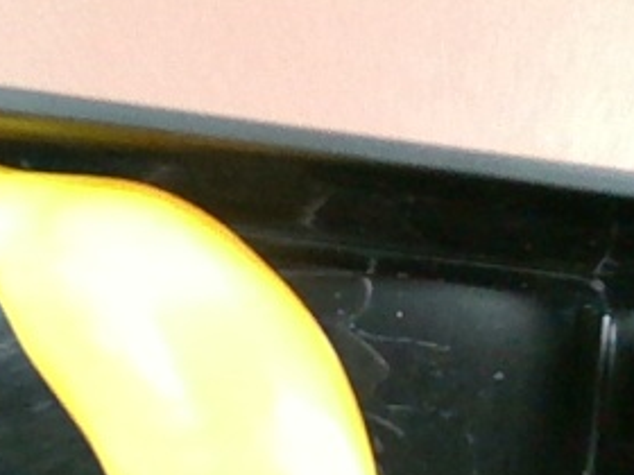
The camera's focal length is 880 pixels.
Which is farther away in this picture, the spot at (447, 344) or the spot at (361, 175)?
the spot at (447, 344)
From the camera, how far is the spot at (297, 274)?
0.216 meters
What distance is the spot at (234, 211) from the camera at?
0.193 meters
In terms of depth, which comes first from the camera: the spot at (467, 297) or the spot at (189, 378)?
the spot at (189, 378)
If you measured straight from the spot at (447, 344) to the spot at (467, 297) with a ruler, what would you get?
0.013 meters
